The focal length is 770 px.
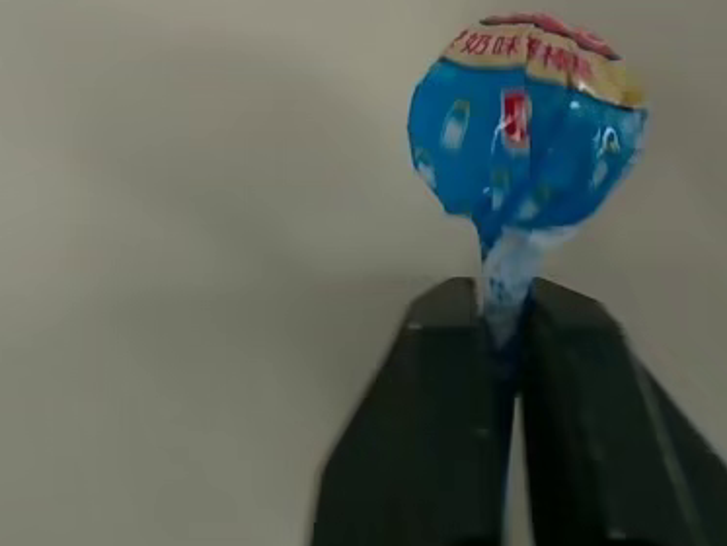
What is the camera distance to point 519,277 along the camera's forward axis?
0.09m

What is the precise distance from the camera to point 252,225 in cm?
10.5

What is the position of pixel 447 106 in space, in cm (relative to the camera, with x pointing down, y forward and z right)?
(-1.9, 8.8, 1.0)

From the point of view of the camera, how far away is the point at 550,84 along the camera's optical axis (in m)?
0.08

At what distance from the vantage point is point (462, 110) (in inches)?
3.44

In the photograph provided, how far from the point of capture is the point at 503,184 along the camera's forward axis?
0.280ft

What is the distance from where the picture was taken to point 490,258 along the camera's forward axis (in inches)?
3.47

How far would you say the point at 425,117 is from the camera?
90 mm

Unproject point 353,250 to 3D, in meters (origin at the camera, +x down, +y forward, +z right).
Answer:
(-0.003, 0.105, -0.001)

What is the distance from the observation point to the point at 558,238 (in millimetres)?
87

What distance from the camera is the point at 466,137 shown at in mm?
87
